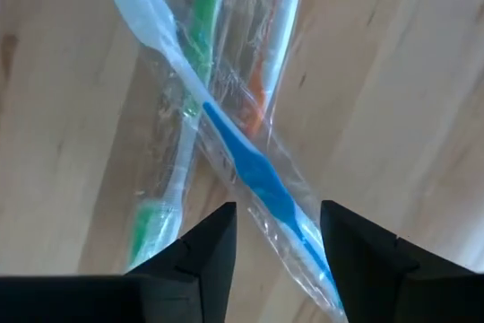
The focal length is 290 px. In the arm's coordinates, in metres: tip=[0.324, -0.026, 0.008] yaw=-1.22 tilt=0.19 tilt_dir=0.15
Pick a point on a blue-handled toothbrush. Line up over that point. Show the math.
Blue-handled toothbrush: pixel (254, 170)
Going straight down, the gripper lands at: (280, 201)
Error right in the picture ≈ -0.011 m
Error up in the picture ≈ 0.014 m
Picture right, in the arm's axes = (cos(yaw), sin(yaw)) = (cos(-1.22), sin(-1.22)) = (0.344, -0.939)
Picture up, in the arm's axes = (-sin(yaw), cos(yaw)) = (0.939, 0.344)
Move = error right × picture right + error up × picture up = -0.011 × (0.344, -0.939) + 0.014 × (0.939, 0.344) = (0.009, 0.015) m
Target = tip + move = (0.324, -0.026) + (0.009, 0.015) = (0.333, -0.011) m
Distance to move = √(0.009² + 0.015²) = 0.017 m
Already lined up (within 0.02 m)? 0.017 < 0.02, so yes
